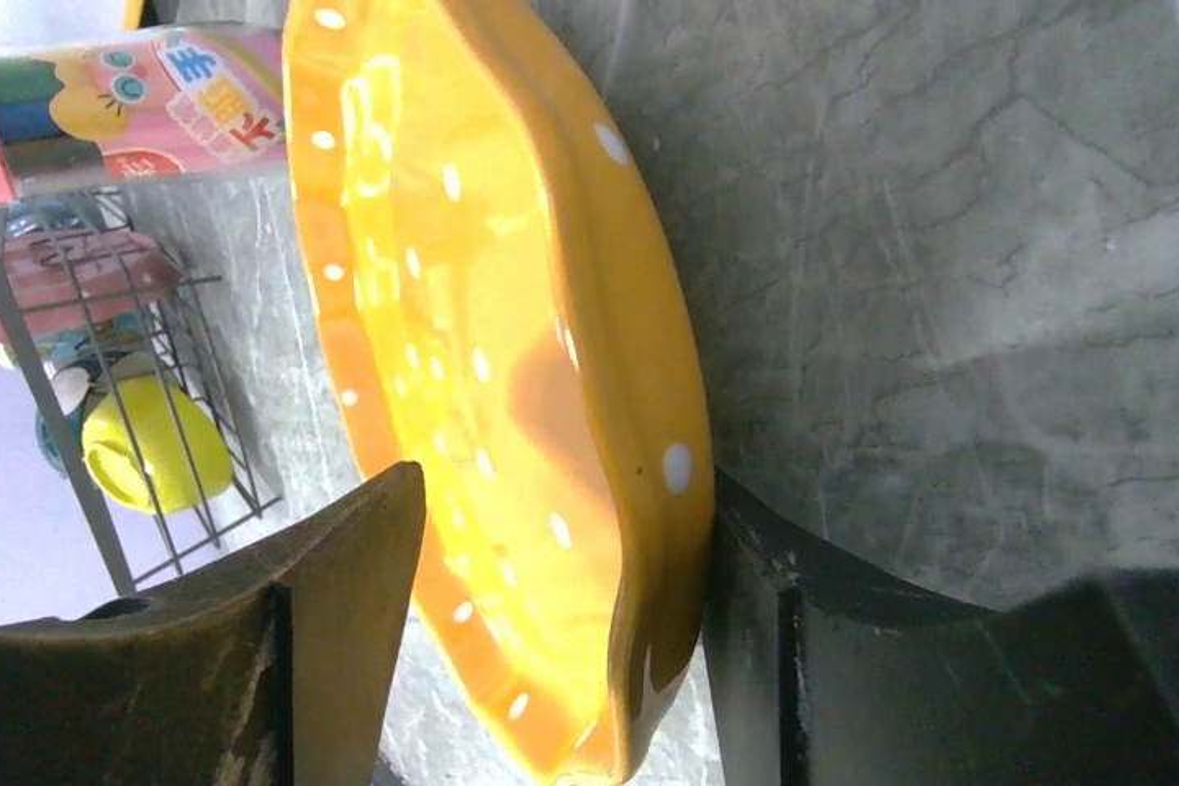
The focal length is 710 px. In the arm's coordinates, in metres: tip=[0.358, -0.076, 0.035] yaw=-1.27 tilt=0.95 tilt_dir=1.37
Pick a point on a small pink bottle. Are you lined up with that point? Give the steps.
Small pink bottle: at (7, 121)
Going straight down, the gripper lands at: (584, 466)
Offset right in the picture ≈ -0.156 m
Offset up in the picture ≈ 0.063 m
Picture right, in the arm's axes = (cos(yaw), sin(yaw)) = (cos(-1.27), sin(-1.27)) = (0.296, -0.955)
Picture up, in the arm's axes = (-sin(yaw), cos(yaw)) = (0.955, 0.296)
Move = offset right * picture right + offset up * picture up = -0.156 * (0.296, -0.955) + 0.063 * (0.955, 0.296) = (0.014, 0.168) m
New position = tip + move = (0.358, -0.076) + (0.014, 0.168) = (0.372, 0.092) m
Length of the move = sqrt(0.014^2 + 0.168^2) = 0.169 m
Lined up (within 0.02 m)? 0.169 >= 0.02, so no
